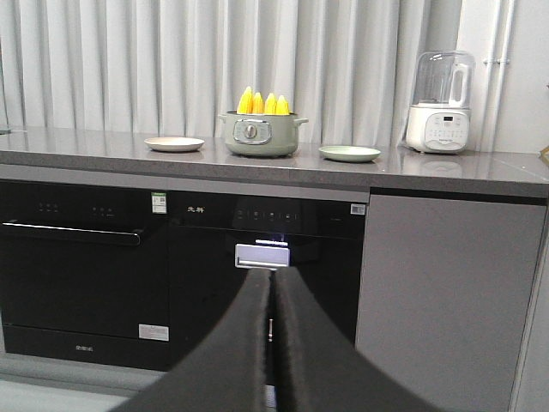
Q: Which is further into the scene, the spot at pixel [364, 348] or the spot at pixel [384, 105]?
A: The spot at pixel [384, 105]
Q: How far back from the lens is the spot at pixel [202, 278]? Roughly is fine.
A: About 1.3 m
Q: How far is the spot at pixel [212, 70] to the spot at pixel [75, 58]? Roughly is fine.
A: About 0.6 m
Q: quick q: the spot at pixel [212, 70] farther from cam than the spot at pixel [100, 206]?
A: Yes
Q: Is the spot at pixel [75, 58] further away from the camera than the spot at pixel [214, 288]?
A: Yes
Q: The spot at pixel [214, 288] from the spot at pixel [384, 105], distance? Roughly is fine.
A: About 1.0 m
